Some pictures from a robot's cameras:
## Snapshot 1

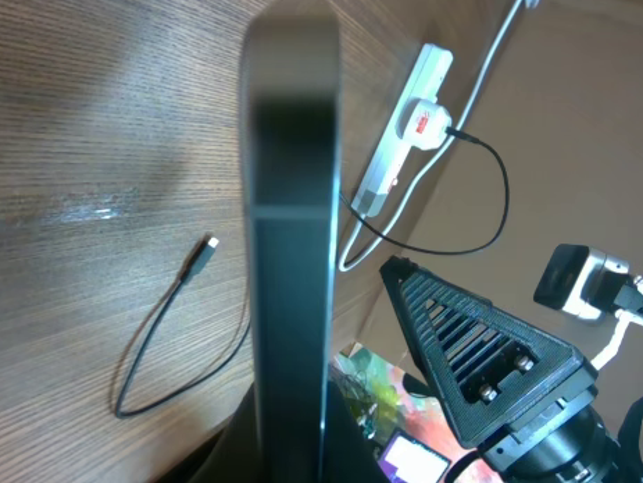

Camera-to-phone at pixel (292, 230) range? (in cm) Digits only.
4.7
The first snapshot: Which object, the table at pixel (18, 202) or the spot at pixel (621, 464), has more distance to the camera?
spot at pixel (621, 464)
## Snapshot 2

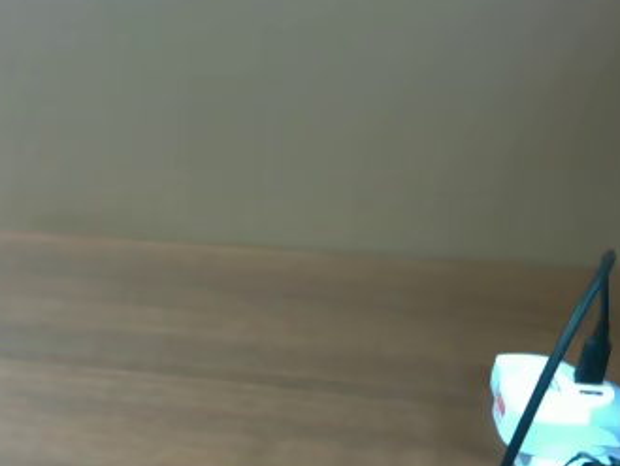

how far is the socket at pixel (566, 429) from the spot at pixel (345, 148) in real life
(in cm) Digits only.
34.6
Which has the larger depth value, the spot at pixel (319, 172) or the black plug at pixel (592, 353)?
spot at pixel (319, 172)
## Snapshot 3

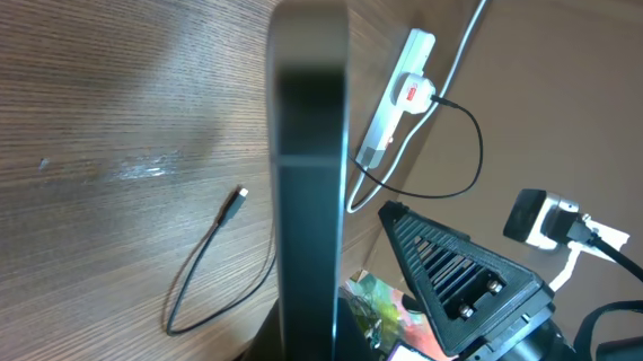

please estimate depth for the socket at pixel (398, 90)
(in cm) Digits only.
50.8
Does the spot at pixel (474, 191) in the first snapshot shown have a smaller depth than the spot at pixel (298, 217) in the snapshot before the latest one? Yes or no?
no
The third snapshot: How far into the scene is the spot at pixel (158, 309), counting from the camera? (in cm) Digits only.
31.7
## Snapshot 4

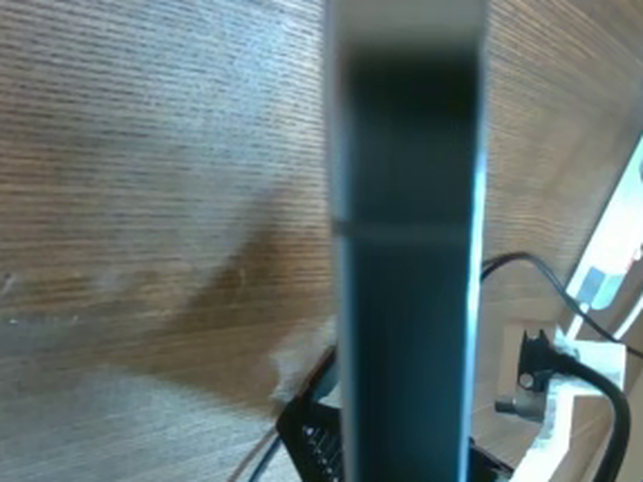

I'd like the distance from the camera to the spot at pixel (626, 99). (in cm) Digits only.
45.4
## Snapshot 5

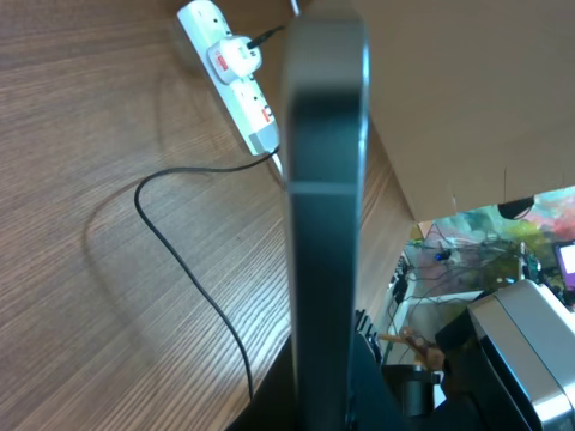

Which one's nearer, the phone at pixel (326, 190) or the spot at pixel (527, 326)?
phone at pixel (326, 190)
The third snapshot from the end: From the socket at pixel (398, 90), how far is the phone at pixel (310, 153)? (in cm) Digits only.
49.0
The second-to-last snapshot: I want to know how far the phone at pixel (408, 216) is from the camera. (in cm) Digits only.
4.5
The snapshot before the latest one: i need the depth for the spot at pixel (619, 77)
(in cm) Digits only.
42.9
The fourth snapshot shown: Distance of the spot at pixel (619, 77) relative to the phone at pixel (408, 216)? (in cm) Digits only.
43.4
